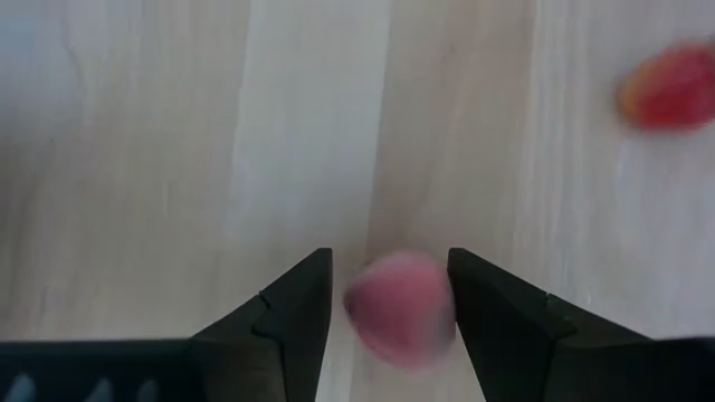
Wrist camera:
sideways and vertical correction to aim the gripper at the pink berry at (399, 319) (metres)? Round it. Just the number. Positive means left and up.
(+0.00, -0.01)

